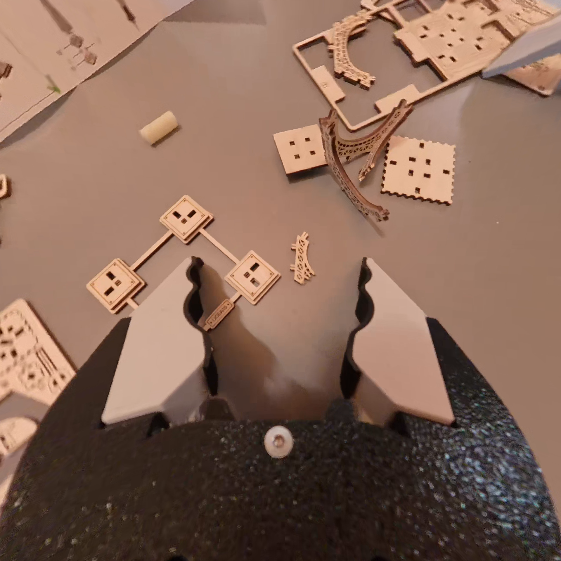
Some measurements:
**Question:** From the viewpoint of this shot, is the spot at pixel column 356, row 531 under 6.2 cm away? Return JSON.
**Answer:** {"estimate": true}

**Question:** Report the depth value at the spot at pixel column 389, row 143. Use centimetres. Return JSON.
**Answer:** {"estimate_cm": 16.6}

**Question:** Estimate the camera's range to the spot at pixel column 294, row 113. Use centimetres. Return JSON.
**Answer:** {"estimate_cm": 17.6}

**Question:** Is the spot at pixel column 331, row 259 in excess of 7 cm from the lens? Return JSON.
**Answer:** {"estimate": true}

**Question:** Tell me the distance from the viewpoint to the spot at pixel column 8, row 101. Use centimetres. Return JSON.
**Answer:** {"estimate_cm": 16.1}

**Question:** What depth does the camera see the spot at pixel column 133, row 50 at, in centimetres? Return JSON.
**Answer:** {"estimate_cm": 18.9}

